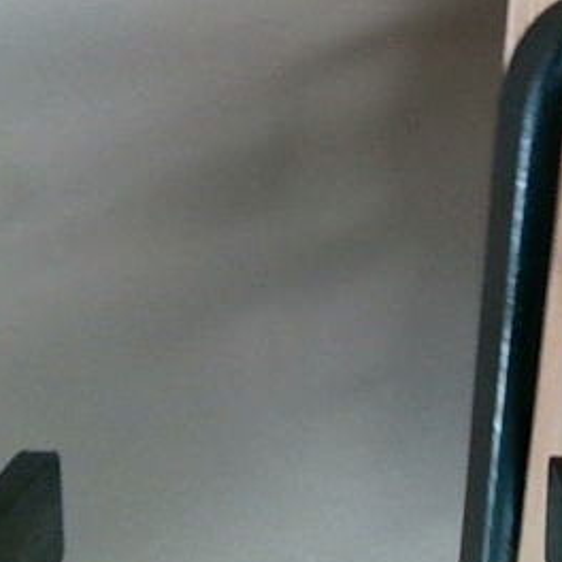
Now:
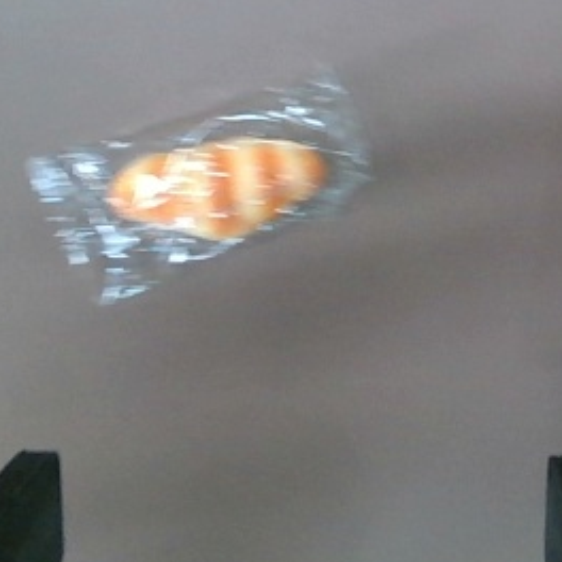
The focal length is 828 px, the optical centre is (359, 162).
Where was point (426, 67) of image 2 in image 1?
[18, 39]
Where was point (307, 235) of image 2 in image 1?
out of view
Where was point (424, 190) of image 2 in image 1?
[65, 223]
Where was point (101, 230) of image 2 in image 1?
out of view
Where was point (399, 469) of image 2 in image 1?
out of view
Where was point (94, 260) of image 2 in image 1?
out of view
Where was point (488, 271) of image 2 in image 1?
[192, 314]
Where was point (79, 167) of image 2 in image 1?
out of view
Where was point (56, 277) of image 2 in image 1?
out of view
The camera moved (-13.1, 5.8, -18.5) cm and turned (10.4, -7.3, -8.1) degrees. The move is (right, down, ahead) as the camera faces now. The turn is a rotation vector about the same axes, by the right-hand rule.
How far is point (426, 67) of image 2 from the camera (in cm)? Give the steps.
In image 1: (18, 39)
Lens distortion: small
Without the rotation = (18, 39) rotated by (-10.4, 7.3, 8.1) degrees = (149, 155)
Disparity in x = 149 - 426 = -277 px
Pixels from centre = 149 - 359 = -210 px
Depth = (focal length * move right - pixels from centre * move ahead) / disparity = (828 * (-13.1) - (-210) * (-18.5)) / (-277) = (-10846.8 - 3885) / (-277) = -14731.8 / (-277) = 53.2 cm
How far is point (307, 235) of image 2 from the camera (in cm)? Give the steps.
In image 1: out of view, so can't triangulate
Depth by eye: about 54.2 cm
